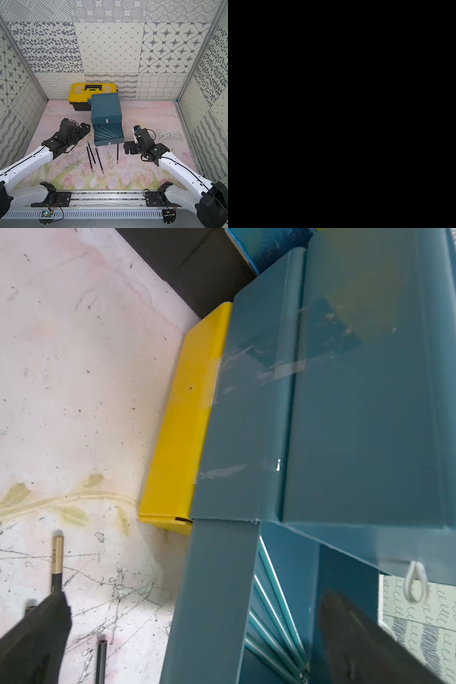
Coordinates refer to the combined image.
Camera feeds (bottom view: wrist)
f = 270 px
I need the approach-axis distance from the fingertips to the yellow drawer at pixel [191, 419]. 16.3 cm
